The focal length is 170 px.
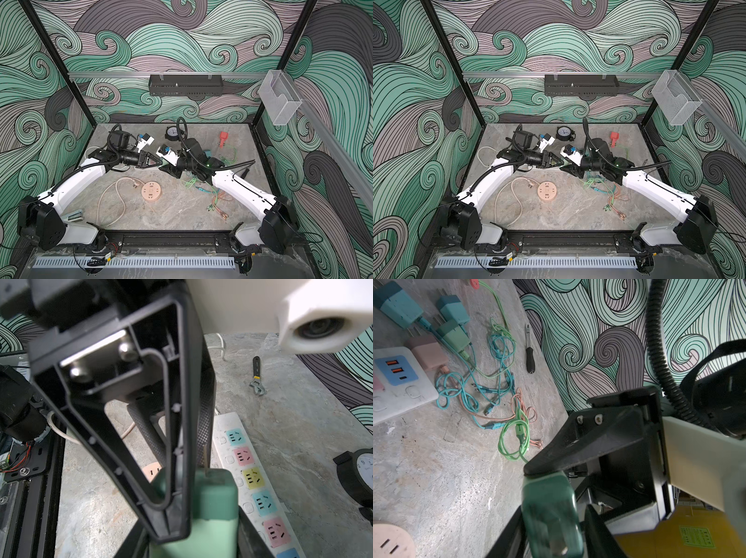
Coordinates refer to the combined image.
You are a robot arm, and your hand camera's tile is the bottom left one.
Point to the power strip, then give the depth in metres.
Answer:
(228, 457), 0.336 metres

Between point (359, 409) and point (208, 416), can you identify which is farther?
point (359, 409)

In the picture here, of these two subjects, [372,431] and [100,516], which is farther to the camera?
[372,431]

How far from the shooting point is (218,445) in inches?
13.79

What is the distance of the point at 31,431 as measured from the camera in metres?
0.352

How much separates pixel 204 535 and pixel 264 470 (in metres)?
0.330

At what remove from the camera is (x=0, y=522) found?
0.299 m

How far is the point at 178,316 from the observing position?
4.9 cm

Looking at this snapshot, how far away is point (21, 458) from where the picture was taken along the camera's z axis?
0.350 m

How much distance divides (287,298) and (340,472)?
43.1 cm

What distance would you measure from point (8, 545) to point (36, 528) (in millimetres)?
37

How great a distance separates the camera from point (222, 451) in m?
0.344

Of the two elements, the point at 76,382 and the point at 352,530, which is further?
the point at 352,530

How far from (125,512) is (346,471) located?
1.445 ft

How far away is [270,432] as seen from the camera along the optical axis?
40.5cm

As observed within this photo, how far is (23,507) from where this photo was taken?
0.315 metres

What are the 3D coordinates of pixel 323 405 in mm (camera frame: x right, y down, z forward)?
(375, -33, 454)

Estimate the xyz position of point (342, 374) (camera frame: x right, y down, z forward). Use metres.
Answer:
(0.448, -0.119, 0.471)
